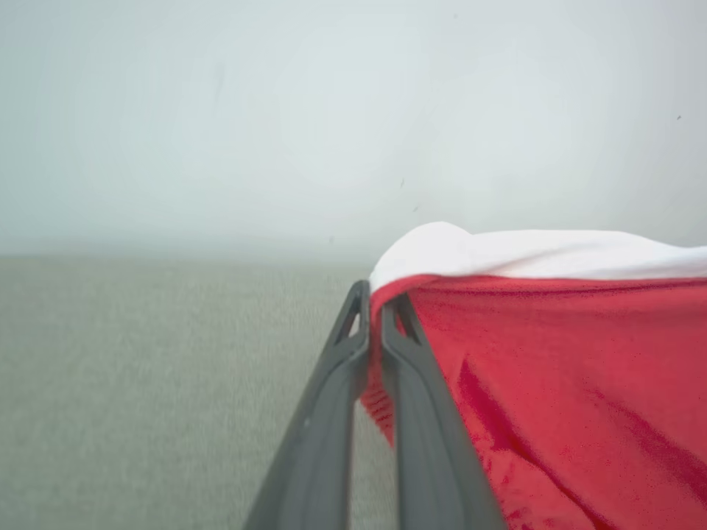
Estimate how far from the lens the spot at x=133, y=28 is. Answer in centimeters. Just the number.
33.6
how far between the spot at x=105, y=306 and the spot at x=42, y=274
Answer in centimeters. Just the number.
8.0
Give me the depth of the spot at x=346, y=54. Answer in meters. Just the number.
0.378
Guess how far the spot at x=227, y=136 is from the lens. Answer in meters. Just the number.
0.411
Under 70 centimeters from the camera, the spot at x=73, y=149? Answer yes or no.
Yes
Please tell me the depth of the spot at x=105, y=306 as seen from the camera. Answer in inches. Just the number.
11.0
